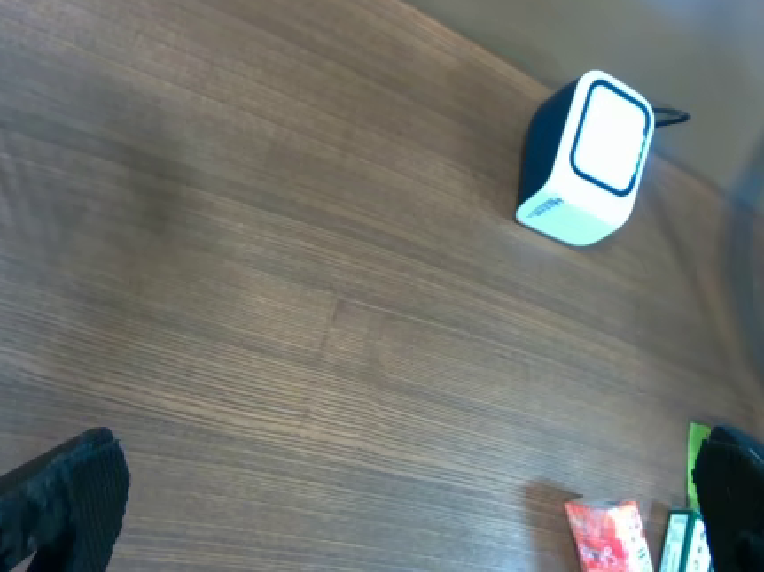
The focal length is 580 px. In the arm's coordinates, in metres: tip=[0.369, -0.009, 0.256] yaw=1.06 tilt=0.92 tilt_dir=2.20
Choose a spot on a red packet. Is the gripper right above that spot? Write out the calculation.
Red packet: at (608, 530)
Where the gripper would land: (177, 460)
Gap right in the image ~ 0.285 m
Gap up in the image ~ -0.042 m
Image right, in the arm's axes = (cos(yaw), sin(yaw)) = (cos(1.06), sin(1.06)) = (0.489, 0.872)
Image up, in the arm's axes = (-sin(yaw), cos(yaw)) = (-0.872, 0.489)
Move = gap right * image right + gap up * image up = 0.285 * (0.489, 0.872) + (-0.042) * (-0.872, 0.489) = (0.176, 0.228) m
Goal = tip + move = (0.369, -0.009) + (0.176, 0.228) = (0.545, 0.219) m
Distance to move = sqrt(0.176**2 + 0.228**2) = 0.288 m
Lined up (within 0.02 m)? 0.288 >= 0.02, so no
